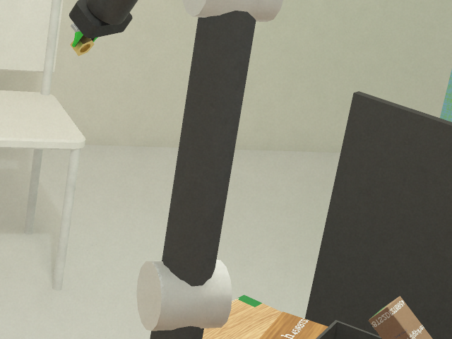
Seen from the camera, which is farther off, the nut near <82, 45> or the point at <157, 284>?
The nut near <82, 45>
Seen from the camera, which is farther off, the point at <114, 15> or the point at <216, 318>?
The point at <114, 15>
Seen from the camera, which is farther off, the point at <188, 326> or the point at <132, 90>?
The point at <132, 90>
Seen from the camera, which is farther off, the point at <373, 212> or the point at <335, 334>?
The point at <373, 212>
Q: distance between the point at <188, 326> and the nut near <82, 45> (m)?
0.59 m
